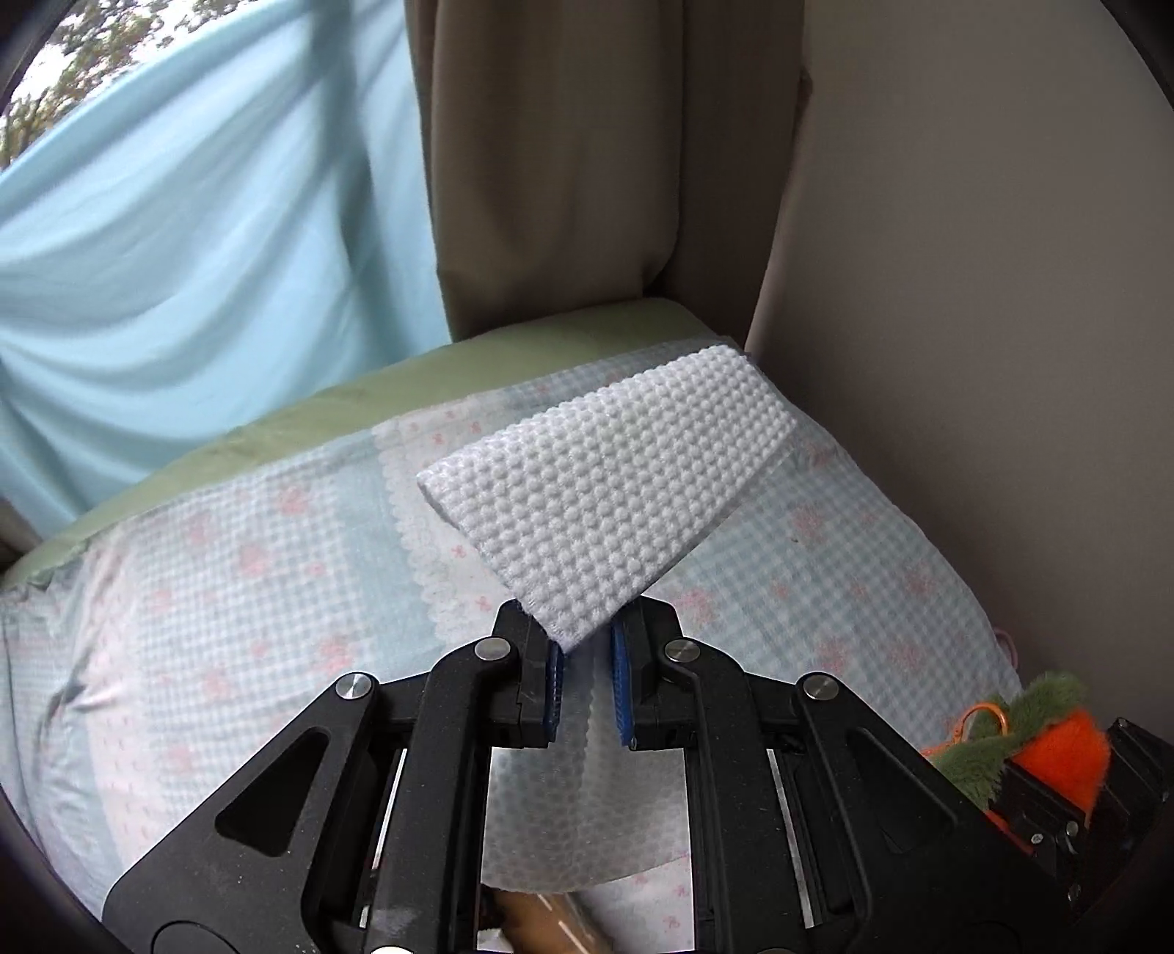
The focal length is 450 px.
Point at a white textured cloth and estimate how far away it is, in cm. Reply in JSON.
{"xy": [580, 501], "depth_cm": 10.0}
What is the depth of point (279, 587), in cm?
39.7
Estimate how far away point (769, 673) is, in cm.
36.9
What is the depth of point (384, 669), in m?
0.360
